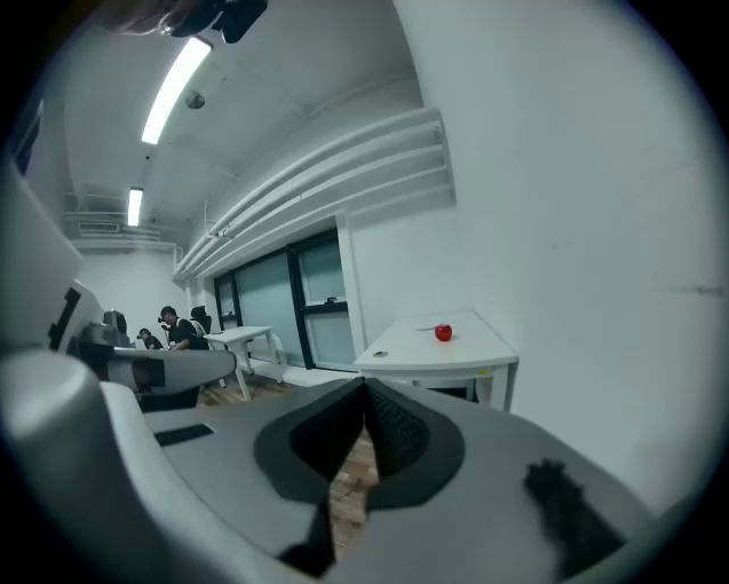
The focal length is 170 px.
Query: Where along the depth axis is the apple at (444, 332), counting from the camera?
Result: 71.9 cm
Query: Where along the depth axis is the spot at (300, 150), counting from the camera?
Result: 160.4 cm
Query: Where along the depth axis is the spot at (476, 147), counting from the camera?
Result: 48.0 cm
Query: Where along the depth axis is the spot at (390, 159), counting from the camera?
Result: 120.9 cm
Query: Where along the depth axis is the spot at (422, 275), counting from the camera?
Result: 132.7 cm
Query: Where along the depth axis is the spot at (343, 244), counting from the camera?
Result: 155.1 cm
